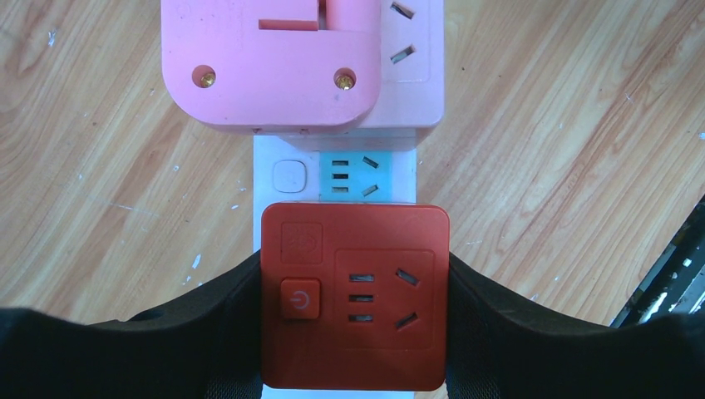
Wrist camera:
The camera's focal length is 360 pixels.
the spot at [317, 160] range from camera ... 16.7 centimeters
deeper object, the spot at [672, 199] vs the spot at [187, 25] ... The spot at [672, 199]
the spot at [485, 169] z distance from camera ... 19.8 centimeters
the spot at [54, 123] distance from lens ... 20.4 centimeters
